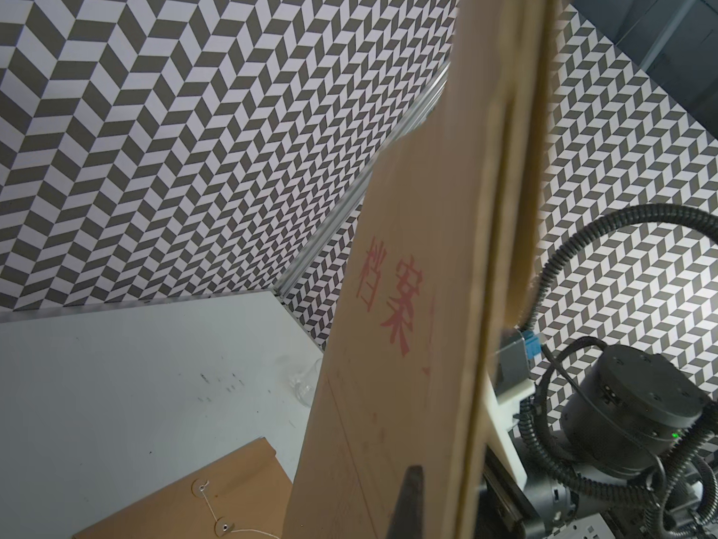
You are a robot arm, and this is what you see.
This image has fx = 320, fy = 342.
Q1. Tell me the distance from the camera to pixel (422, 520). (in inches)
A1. roughly 2.5 inches

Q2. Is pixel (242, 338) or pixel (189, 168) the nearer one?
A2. pixel (189, 168)

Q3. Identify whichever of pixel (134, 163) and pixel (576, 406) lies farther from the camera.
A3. pixel (134, 163)

